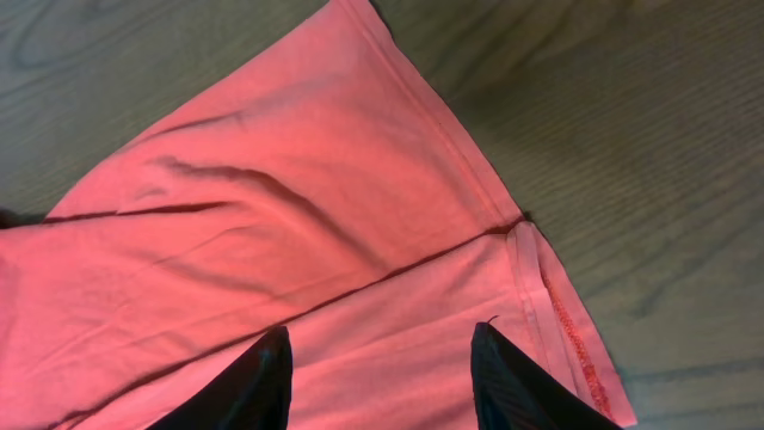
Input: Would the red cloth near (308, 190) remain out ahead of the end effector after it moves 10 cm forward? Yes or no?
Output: Yes.
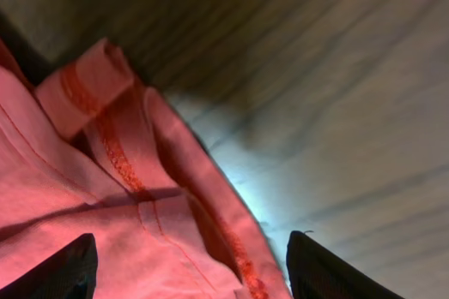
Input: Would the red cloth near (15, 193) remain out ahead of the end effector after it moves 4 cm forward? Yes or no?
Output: No.
